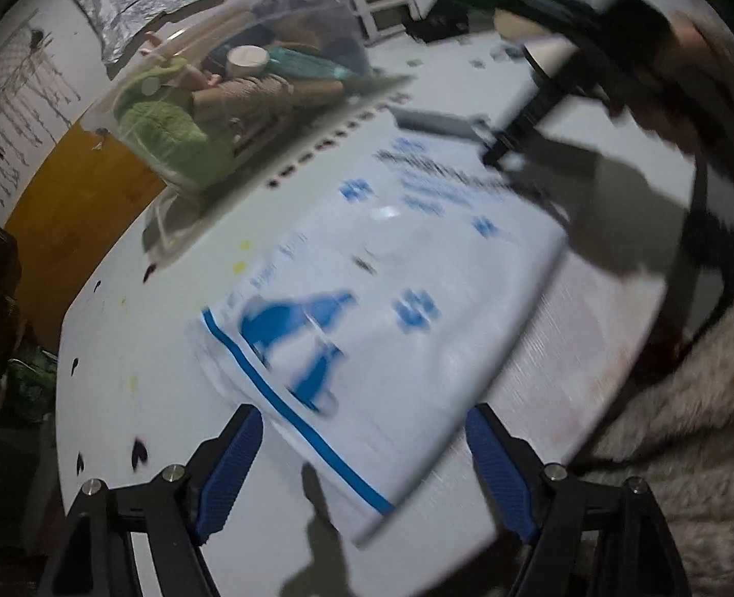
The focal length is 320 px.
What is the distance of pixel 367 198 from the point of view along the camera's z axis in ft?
0.750

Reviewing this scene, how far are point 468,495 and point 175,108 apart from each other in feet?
1.353

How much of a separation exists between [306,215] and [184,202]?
11.45 inches

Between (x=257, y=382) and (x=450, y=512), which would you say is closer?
(x=450, y=512)

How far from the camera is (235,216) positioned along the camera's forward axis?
0.314 metres

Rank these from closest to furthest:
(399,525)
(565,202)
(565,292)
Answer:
(399,525) < (565,292) < (565,202)

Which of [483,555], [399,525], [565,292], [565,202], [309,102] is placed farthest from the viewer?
[309,102]

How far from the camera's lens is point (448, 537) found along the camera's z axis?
10.8 cm

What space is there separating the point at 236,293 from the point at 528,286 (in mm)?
191

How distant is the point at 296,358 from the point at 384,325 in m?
0.051

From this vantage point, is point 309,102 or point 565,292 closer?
point 565,292

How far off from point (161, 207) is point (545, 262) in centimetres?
55.9

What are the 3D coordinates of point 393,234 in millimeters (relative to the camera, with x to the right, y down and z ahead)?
(17, -41, 199)

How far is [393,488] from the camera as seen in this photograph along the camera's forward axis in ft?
0.391

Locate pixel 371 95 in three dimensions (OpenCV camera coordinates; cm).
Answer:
(0.8, -29.1, 38.2)

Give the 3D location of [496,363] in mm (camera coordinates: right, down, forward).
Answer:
(61, 30, 138)

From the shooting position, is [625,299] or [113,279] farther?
[113,279]

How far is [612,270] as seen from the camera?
5.78 inches

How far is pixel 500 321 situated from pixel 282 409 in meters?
0.120

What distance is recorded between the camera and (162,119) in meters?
0.246

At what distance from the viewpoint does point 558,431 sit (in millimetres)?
117

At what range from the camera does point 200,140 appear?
0.294 meters

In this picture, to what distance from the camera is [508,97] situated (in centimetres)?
28.1
